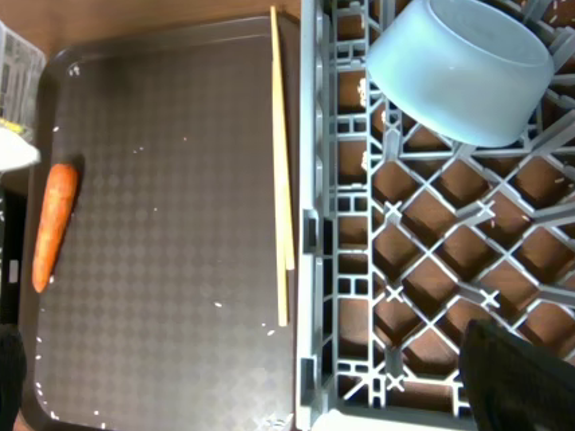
claw alignment to the white bowl at (460, 62) (centimeters): right 12.6, up 3.9
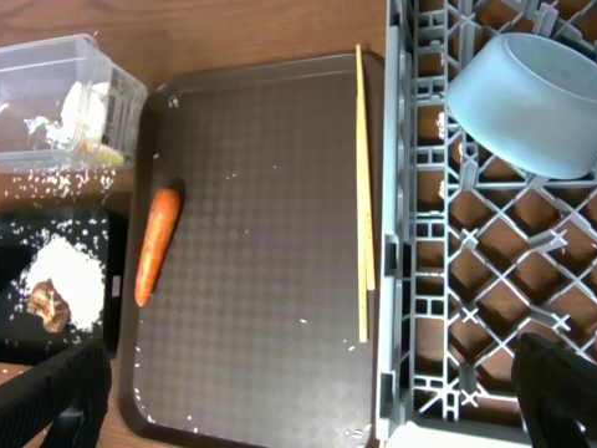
claw alignment to the white bowl at (534, 100) (centimeters): right 13.7, up 3.7
